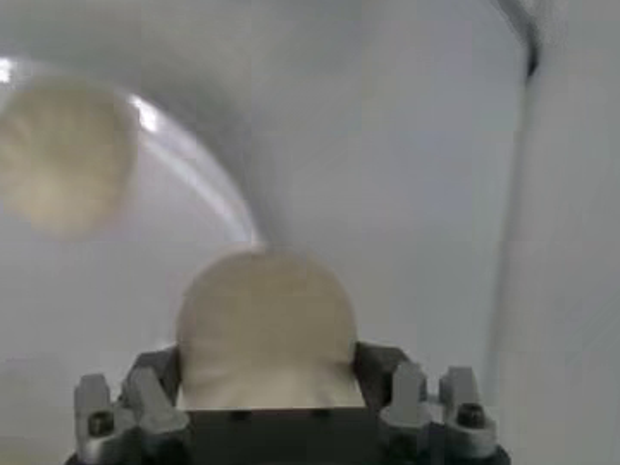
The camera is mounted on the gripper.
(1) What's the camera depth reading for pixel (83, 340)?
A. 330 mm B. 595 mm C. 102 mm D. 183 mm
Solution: A
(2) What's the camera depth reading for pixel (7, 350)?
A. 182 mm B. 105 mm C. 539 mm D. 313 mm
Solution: D
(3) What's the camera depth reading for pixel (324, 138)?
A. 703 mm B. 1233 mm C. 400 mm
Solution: C
